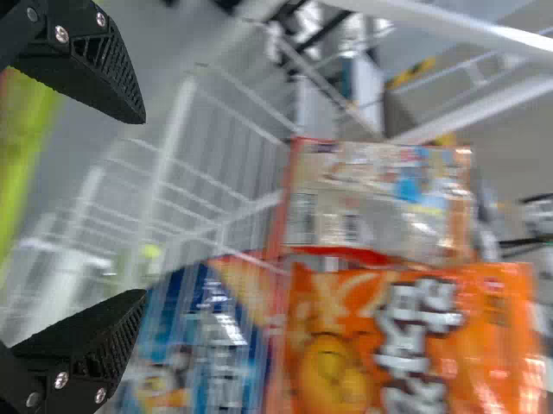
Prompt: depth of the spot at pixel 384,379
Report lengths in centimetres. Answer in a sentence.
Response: Looking through the camera, the spot at pixel 384,379 is about 27.5 centimetres away.

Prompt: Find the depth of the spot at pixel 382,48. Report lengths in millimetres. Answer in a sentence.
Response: In this image, the depth of the spot at pixel 382,48 is roughly 2467 millimetres.

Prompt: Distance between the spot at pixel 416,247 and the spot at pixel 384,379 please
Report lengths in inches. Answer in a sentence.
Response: A straight line from the spot at pixel 416,247 to the spot at pixel 384,379 would be 5.2 inches long.

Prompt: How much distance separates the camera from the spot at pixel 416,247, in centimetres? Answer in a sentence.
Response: Along the camera's viewing axis, the spot at pixel 416,247 is 34.4 centimetres out.

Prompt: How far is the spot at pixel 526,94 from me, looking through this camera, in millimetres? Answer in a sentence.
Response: In this image, the depth of the spot at pixel 526,94 is roughly 357 millimetres.

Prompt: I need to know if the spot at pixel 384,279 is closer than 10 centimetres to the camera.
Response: No

